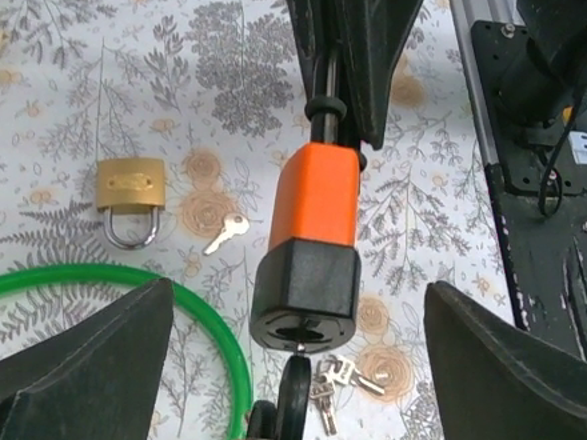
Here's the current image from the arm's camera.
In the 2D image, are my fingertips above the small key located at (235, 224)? No
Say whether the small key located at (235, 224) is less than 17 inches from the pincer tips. Yes
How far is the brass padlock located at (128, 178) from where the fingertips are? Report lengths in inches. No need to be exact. 12 inches
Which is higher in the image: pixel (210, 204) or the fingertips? Pixel (210, 204)
